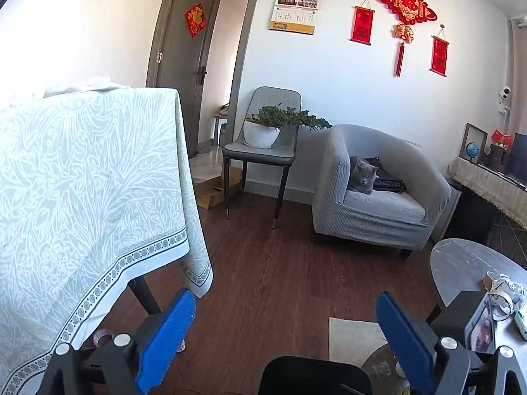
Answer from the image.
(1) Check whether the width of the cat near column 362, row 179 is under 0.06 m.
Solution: no
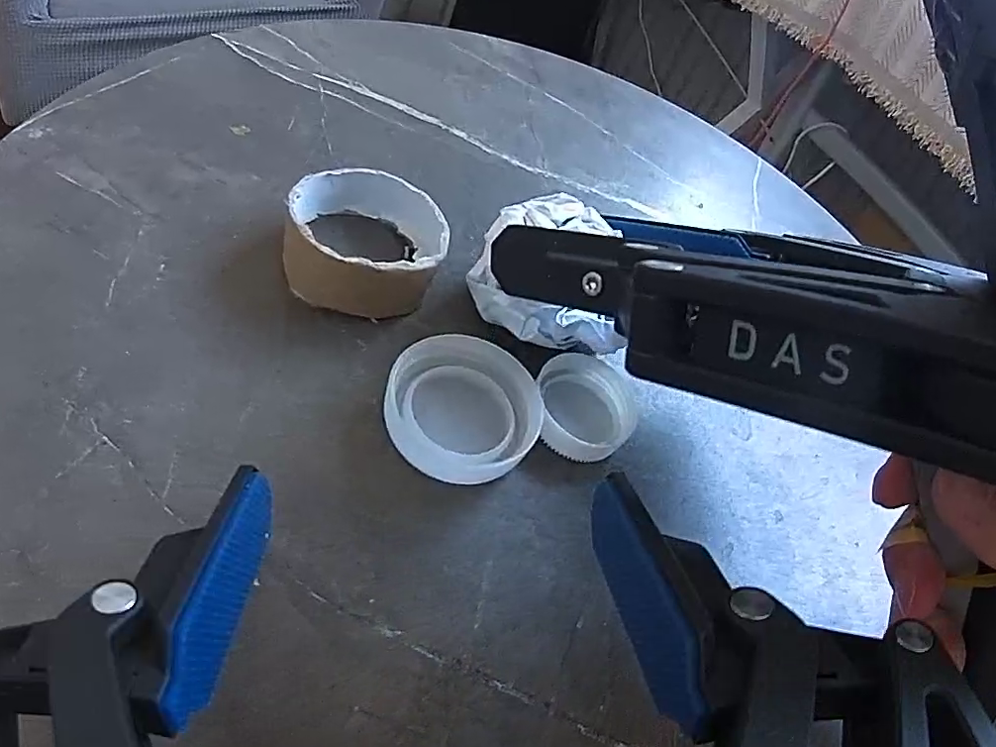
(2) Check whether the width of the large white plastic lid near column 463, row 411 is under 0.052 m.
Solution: yes
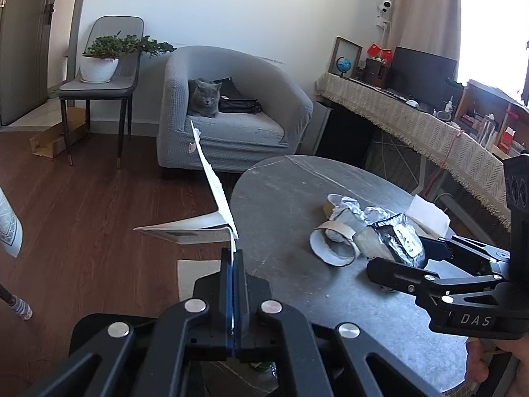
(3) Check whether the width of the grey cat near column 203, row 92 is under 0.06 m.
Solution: no
